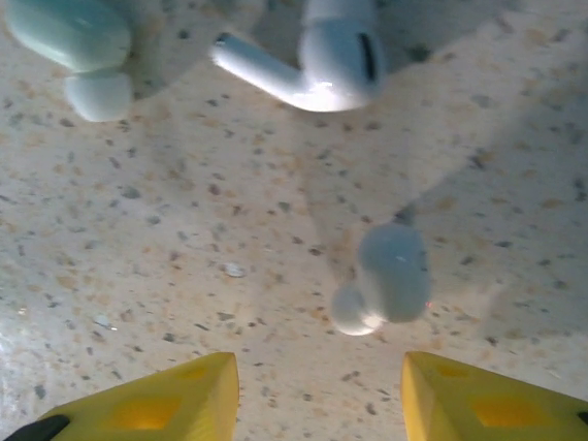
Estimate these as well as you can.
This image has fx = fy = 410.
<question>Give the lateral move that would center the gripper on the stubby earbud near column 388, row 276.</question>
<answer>Right by 0.6 inches.</answer>
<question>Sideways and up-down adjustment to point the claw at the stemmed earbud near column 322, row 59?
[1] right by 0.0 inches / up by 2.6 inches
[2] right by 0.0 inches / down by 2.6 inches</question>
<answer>[1]</answer>
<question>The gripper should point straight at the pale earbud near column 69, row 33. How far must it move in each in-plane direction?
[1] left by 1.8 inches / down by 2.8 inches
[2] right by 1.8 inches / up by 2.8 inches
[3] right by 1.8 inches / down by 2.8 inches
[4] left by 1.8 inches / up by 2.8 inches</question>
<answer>[4]</answer>
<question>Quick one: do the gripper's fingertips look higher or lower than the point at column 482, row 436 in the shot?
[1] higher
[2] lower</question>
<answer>[1]</answer>
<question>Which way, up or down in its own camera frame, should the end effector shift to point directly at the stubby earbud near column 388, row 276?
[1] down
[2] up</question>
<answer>[2]</answer>
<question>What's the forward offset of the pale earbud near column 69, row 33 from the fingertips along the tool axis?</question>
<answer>0.4 inches.</answer>
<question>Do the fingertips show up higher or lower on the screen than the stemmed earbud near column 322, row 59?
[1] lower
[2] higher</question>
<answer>[1]</answer>
